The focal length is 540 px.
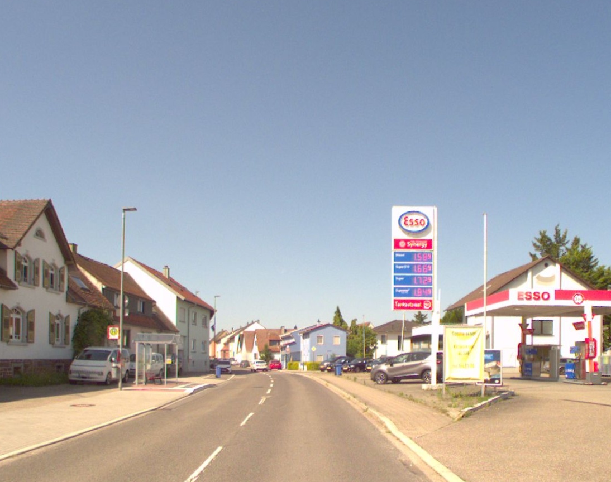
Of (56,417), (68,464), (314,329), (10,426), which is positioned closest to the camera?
(68,464)

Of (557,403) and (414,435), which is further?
(557,403)

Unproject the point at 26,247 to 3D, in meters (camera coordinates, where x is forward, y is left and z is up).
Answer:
(27.76, 14.02, -0.43)

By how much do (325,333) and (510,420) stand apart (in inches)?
2625

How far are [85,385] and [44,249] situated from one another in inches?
314

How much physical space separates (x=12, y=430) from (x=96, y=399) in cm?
822

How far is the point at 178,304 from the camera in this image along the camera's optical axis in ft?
169

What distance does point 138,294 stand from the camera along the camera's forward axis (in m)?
43.3

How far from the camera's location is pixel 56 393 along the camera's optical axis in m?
21.1

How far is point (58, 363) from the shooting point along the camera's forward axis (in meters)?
29.5

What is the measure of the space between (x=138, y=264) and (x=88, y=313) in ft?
61.3

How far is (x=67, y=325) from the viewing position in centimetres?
3070

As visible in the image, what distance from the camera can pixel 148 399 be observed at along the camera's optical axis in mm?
19591

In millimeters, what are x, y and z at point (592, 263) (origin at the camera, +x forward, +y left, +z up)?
(62285, -32590, -2755)

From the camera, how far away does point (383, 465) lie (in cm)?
713

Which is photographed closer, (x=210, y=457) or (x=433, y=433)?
(x=210, y=457)

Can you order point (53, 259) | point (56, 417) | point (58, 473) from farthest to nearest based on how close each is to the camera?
point (53, 259), point (56, 417), point (58, 473)

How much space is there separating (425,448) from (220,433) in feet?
14.1

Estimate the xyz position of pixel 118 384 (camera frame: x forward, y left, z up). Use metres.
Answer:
(27.90, 10.00, -7.51)

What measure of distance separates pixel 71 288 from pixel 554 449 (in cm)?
3058

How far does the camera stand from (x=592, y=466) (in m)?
6.57

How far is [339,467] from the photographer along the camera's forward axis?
6.97 meters

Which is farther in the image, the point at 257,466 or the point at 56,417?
the point at 56,417
